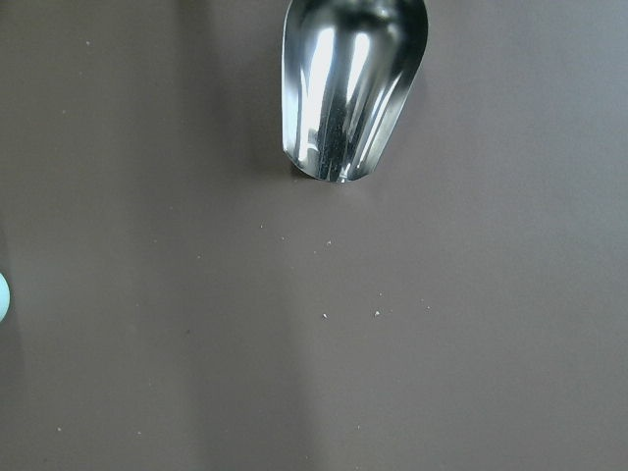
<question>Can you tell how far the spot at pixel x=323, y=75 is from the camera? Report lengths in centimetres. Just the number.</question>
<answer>31.7</answer>
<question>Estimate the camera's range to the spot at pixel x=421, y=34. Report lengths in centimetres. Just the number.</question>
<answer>29.8</answer>
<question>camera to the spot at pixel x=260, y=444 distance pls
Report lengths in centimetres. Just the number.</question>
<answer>34.6</answer>
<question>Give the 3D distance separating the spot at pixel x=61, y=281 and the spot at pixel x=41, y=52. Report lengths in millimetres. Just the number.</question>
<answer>181</answer>
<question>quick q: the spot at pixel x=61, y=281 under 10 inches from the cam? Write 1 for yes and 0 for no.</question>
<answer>0</answer>
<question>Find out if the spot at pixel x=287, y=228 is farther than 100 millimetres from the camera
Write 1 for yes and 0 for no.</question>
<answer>1</answer>
